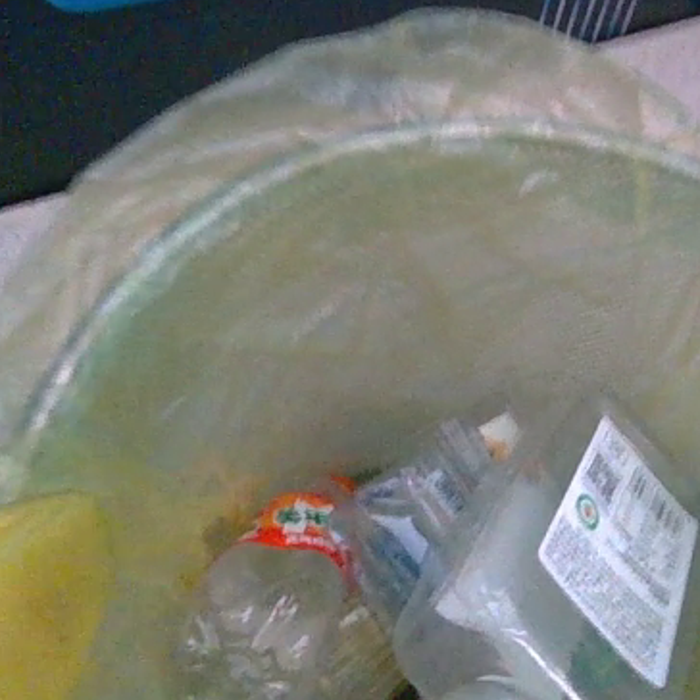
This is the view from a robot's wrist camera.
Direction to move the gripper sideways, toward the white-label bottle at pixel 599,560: right.
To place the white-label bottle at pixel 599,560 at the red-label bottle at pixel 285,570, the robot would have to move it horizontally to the left in the image.
